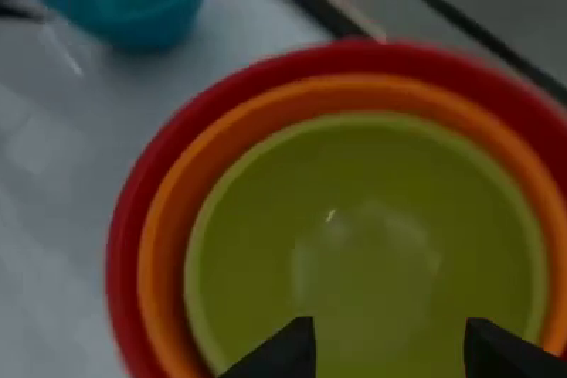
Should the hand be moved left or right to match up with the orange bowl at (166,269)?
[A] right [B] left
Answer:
[B] left
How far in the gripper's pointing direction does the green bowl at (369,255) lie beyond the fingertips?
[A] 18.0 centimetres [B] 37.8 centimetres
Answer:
[A] 18.0 centimetres
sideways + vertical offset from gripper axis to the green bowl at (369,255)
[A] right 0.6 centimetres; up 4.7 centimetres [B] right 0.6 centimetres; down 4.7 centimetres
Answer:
[B] right 0.6 centimetres; down 4.7 centimetres
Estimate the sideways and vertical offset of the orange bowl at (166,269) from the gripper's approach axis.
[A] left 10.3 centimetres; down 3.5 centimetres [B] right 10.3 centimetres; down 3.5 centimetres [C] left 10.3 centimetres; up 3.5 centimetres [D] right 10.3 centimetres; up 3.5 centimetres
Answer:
[A] left 10.3 centimetres; down 3.5 centimetres
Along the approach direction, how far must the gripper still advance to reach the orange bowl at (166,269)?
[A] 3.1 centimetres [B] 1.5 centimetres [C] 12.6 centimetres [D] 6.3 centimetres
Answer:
[C] 12.6 centimetres
